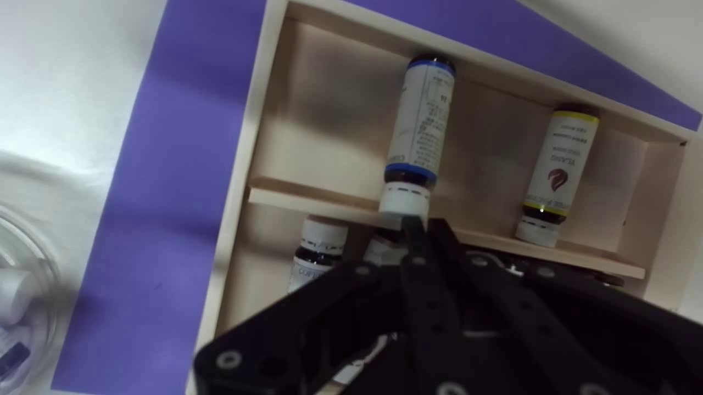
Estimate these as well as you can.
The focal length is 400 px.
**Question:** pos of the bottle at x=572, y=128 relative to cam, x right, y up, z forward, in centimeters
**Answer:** [11.7, 3.8, 21.6]

